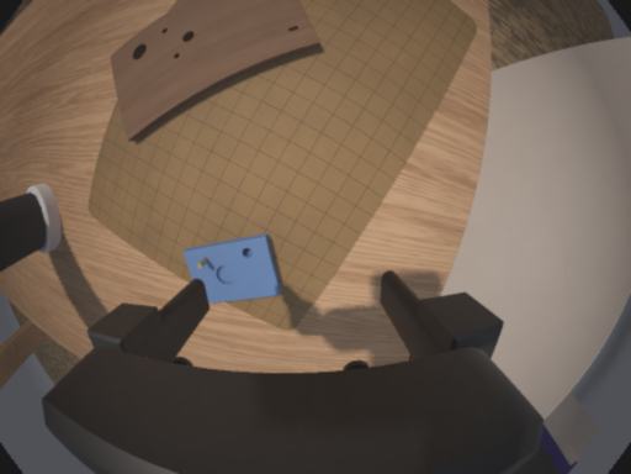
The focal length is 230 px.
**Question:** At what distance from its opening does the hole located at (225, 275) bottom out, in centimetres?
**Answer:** 0.4

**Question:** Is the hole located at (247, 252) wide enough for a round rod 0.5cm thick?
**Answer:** Yes

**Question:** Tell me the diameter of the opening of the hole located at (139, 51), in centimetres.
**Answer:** 1.6

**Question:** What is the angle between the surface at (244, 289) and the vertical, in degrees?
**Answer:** 90

